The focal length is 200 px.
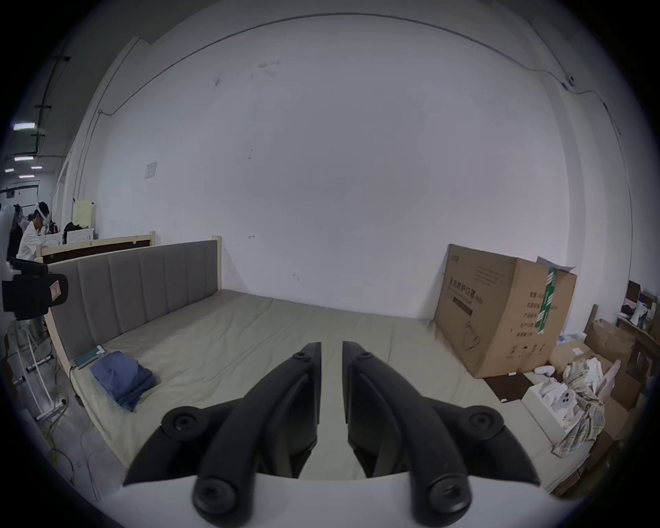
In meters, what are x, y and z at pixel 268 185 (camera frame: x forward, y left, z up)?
(1.129, 0.386, 0.497)

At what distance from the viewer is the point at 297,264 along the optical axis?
1189mm

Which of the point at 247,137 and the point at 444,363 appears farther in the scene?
the point at 247,137

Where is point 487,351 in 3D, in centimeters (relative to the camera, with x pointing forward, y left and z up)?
(53.2, -59.9, -32.8)

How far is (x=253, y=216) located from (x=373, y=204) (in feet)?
2.48

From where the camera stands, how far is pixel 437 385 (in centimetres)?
54.1

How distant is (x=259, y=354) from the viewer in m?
0.65

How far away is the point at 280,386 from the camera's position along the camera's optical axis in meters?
0.07

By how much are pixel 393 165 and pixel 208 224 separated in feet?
4.28

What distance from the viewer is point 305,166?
1.08m

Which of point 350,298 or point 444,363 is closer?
point 444,363

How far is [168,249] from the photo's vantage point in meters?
0.77

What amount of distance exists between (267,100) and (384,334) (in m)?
1.68

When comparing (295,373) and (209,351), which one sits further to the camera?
(209,351)

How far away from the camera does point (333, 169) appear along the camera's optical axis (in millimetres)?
1065

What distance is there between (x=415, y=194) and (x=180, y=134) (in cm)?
197.0

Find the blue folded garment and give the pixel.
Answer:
(123, 380)

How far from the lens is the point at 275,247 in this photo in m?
1.19
